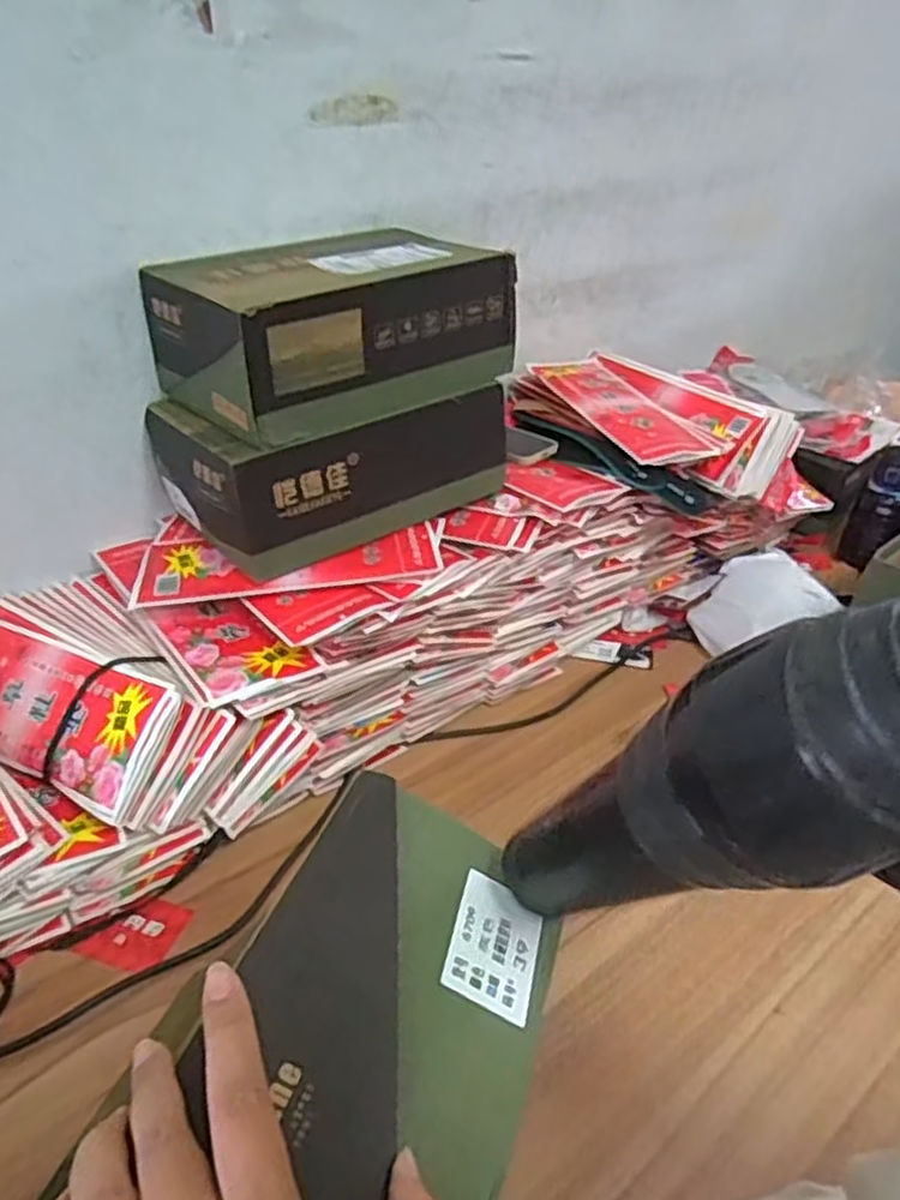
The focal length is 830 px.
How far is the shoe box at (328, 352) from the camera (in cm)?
84.3
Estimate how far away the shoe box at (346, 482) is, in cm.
89.3
